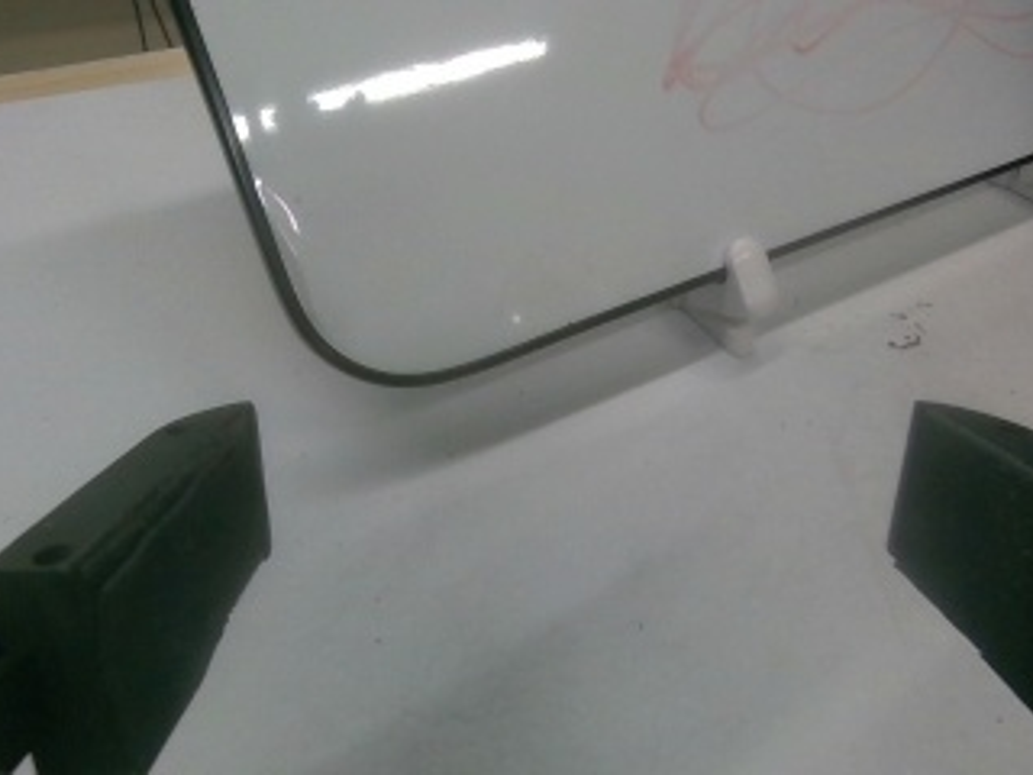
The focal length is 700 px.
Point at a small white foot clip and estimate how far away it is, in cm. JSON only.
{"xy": [727, 308], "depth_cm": 20.6}
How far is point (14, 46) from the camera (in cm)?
106.9
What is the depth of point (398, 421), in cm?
19.7
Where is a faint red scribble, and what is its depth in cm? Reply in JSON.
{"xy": [747, 40], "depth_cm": 20.1}
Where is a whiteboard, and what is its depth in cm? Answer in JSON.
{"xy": [508, 159], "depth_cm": 17.5}
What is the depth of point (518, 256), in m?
0.177
